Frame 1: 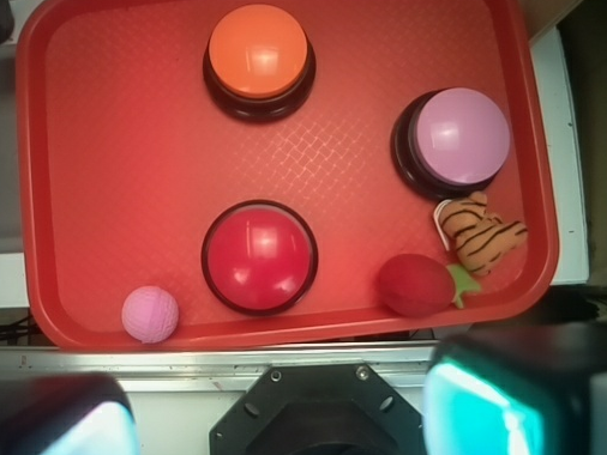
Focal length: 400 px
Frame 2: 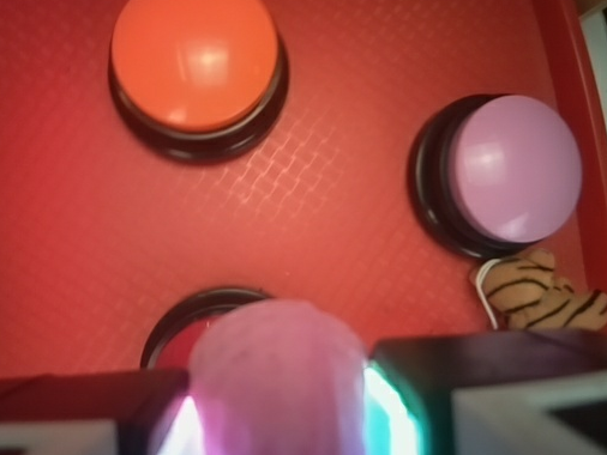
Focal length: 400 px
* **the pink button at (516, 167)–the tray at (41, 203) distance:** 23.5 centimeters
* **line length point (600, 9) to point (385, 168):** 16.1 centimeters
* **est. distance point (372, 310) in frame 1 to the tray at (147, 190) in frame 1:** 20.0 centimeters
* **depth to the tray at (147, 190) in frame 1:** 31.0 centimeters
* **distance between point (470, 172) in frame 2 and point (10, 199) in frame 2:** 22.8 centimeters
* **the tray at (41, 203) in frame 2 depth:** 19.2 centimeters
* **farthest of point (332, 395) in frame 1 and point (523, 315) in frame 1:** point (523, 315) in frame 1
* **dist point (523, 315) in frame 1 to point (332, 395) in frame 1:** 17.4 centimeters
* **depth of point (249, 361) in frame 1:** 28.0 centimeters
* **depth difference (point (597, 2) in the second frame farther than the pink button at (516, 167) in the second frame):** 2.9 centimeters
